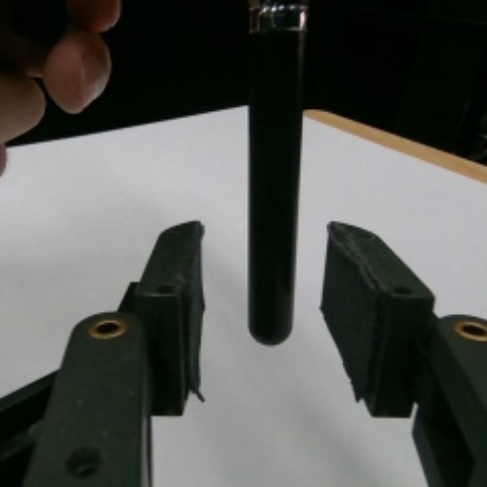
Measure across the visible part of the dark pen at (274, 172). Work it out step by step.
True span ≈ 1.1 cm
Endpoints: (250, 172), (299, 172)
Span in pixels = 299 - 250 = 49 px
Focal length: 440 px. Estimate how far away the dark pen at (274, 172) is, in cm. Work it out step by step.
Distance = focal length * true span / span in pixels = 440 * 1.1 / 49 = 9.9 cm
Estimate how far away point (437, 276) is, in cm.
28.2
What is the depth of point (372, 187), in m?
0.393
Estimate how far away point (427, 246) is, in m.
0.313
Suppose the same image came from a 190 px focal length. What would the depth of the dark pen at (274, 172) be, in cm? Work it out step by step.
Distance = focal length * true span / span in pixels = 190 * 1.1 / 49 = 4.3 cm
